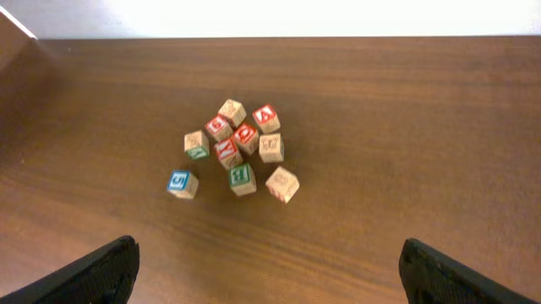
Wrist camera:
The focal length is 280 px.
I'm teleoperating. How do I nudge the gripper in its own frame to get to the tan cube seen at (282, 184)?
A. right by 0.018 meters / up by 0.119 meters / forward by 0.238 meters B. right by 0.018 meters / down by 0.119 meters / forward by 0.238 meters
B.
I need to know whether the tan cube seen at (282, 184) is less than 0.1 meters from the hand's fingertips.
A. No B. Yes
A.
